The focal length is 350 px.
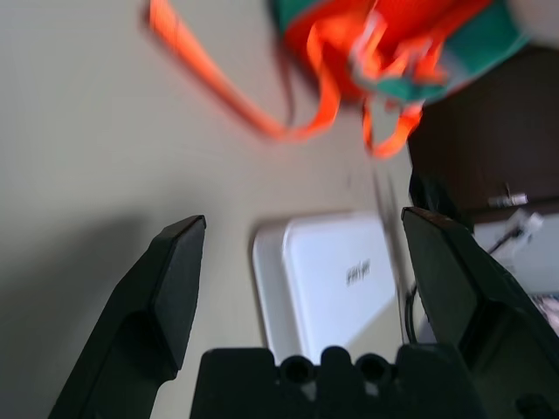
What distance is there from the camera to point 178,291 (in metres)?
0.095

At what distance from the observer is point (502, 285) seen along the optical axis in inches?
3.03

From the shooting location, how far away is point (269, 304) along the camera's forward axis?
0.678ft

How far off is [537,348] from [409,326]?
1.422 ft

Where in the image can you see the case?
(341,279)

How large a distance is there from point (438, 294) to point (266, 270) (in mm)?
123

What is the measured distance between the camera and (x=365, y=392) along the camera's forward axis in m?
0.058

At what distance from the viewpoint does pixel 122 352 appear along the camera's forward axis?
7.3 centimetres

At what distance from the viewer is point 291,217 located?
268 mm

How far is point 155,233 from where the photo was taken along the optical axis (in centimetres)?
16.2

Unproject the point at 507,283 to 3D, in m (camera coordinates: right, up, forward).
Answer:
(0.052, -0.016, 0.078)

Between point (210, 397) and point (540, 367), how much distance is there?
6.1 cm

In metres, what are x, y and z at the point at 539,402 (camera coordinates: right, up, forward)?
(0.048, -0.035, 0.064)

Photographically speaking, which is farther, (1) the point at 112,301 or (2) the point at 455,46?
(2) the point at 455,46

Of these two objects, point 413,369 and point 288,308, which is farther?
point 288,308

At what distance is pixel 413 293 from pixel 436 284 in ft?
1.452

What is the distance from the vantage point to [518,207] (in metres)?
1.874
